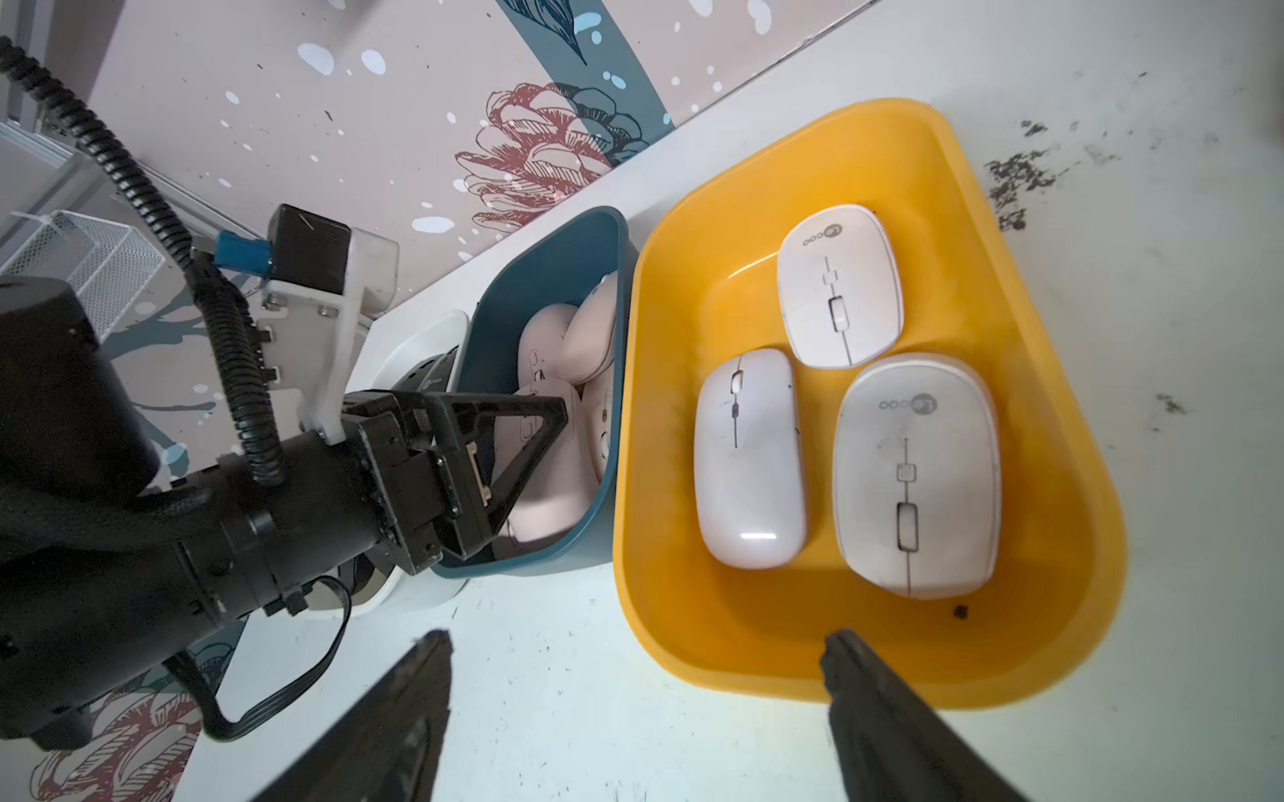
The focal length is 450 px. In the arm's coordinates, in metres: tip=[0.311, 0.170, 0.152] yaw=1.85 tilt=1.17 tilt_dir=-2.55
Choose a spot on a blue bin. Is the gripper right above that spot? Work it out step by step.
Blue bin: at (555, 274)
Where the gripper would land: (775, 679)
Error right in the picture: about -0.149 m
Error up in the picture: about 0.284 m
Picture right, in the arm's axes = (cos(yaw), sin(yaw)) = (cos(1.85), sin(1.85)) = (-0.276, 0.961)
Picture up, in the arm's axes = (-sin(yaw), cos(yaw)) = (-0.961, -0.276)
Move = error right * picture right + error up * picture up = -0.149 * (-0.276, 0.961) + 0.284 * (-0.961, -0.276) = (-0.232, -0.222) m
Target = tip + move = (0.311, 0.170) + (-0.232, -0.222) = (0.079, -0.052) m
Length of the move = sqrt((-0.232)^2 + (-0.222)^2) = 0.321 m
Lined up (within 0.02 m)? 0.321 >= 0.02, so no
